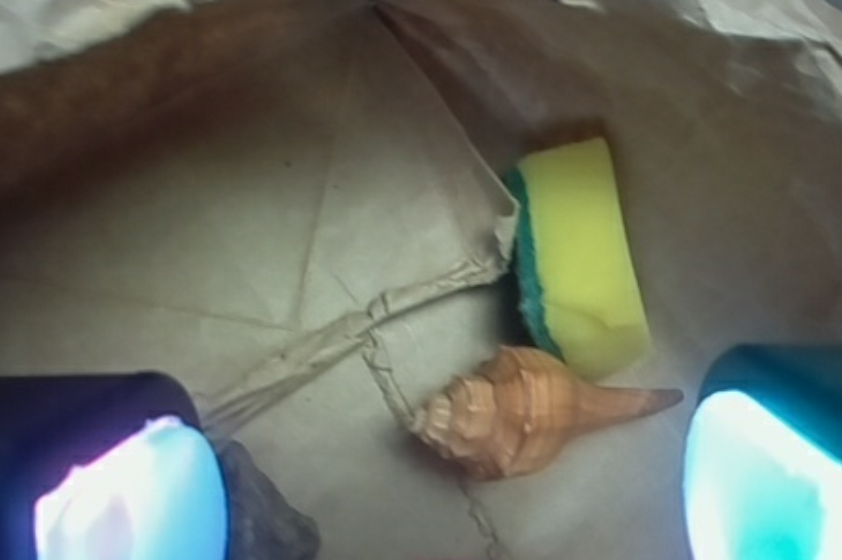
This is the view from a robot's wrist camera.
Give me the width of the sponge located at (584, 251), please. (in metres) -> Approximately 0.029 m
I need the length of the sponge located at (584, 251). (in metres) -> Approximately 0.064 m
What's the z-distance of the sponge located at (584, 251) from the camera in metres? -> Approximately 0.157 m
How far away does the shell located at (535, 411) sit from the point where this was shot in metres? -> Approximately 0.140 m
